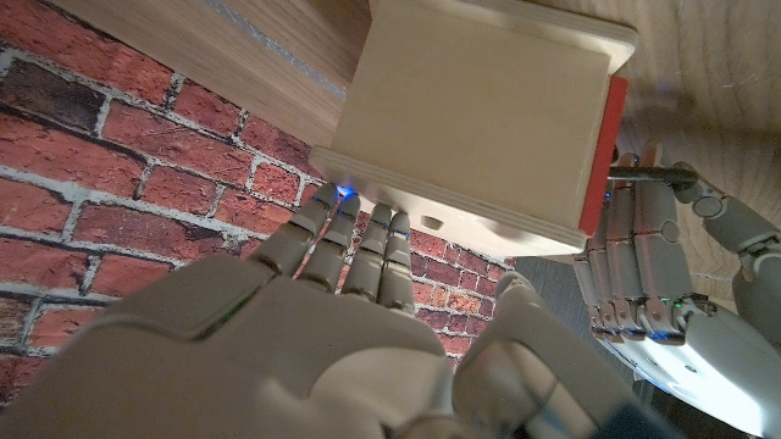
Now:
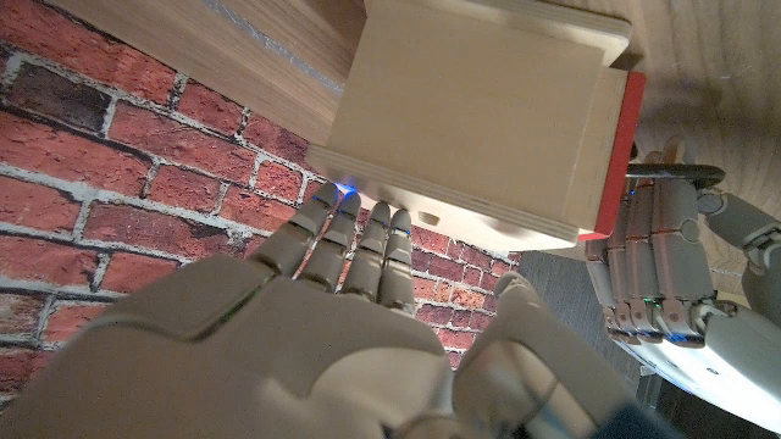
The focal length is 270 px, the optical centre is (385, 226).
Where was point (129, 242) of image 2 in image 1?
[121, 244]
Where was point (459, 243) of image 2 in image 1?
[456, 247]
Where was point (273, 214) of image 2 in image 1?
[270, 216]
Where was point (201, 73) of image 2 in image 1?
[199, 74]
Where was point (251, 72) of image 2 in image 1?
[251, 73]
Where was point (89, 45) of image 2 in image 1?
[84, 43]
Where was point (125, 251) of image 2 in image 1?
[116, 254]
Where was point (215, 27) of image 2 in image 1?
[215, 27]
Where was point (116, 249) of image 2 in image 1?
[107, 251]
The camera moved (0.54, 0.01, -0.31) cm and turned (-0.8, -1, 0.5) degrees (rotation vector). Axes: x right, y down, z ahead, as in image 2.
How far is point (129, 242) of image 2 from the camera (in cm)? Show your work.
Match in image 1: (121, 244)
Lens distortion: small
Without the rotation = (121, 244) rotated by (0.8, 1, -0.5) degrees = (130, 242)
Parallax in x = 130 - 129 = 1 px, too small to triangulate
Estimated depth ≈ 42.4 cm
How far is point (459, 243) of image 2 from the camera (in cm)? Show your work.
Match in image 1: (456, 247)
Lens distortion: small
Without the rotation = (456, 247) rotated by (0.8, 1, -0.5) degrees = (461, 243)
Parallax in x = 461 - 459 = 2 px, too small to triangulate
Estimated depth ≈ 91.3 cm
